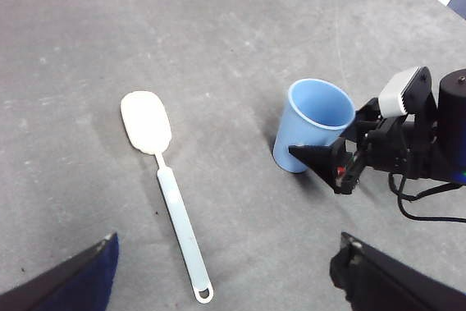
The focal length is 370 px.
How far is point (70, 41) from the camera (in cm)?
59.3
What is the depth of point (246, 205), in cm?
46.8
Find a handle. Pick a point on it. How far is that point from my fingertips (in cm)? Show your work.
Where the fingertips would meet: at (229, 246), depth ~ 13.3 cm
Handle: at (200, 281), depth ~ 39.2 cm
Forward = object depth - fingertip depth = 39.2 - 13.3 = 25.9 cm
Right of the fingertips ~ -3.0 cm
Down from the fingertips ~ 8.9 cm
Straight-line distance = sqrt(forward**2 + right**2 + down**2) = sqrt(25.9**2 + (-3.0)**2 + 8.9**2) = 27.6 cm
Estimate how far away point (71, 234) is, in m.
0.408
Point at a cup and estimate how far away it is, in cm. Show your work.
Pixel: (318, 111)
Edge pixels: (273, 154), (337, 87)
Size in the image = sqrt((337 - 273)**2 + (154 - 87)**2) = 93 px
Real size ~ 11.9 cm
Distance from the camera = focal length * real size / size in the image = 370 * 11.9 / 93 = 47.3 cm
